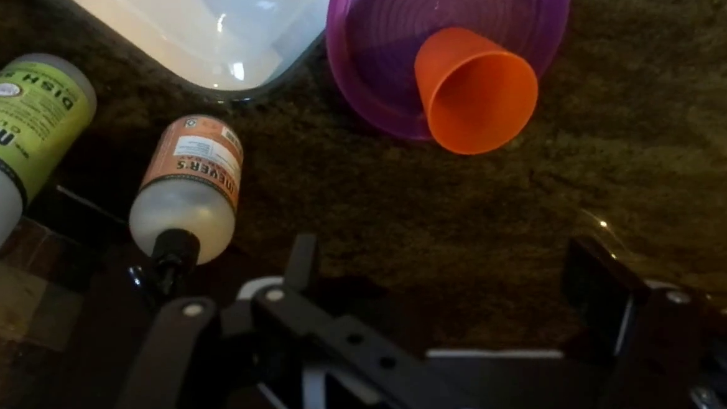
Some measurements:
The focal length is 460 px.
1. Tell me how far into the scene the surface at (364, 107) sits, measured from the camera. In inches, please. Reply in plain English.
The surface at (364, 107) lies at roughly 15.0 in from the camera.
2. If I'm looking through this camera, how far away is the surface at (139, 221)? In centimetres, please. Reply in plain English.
The surface at (139, 221) lies at roughly 28.9 cm from the camera.
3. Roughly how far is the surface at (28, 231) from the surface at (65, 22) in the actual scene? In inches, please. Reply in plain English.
The Euclidean distance from the surface at (28, 231) to the surface at (65, 22) measures 6.3 in.
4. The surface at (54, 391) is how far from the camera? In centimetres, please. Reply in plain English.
The surface at (54, 391) appears at a camera distance of 25.8 cm.
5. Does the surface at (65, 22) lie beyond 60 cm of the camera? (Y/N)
N
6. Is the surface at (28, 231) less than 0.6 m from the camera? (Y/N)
Y
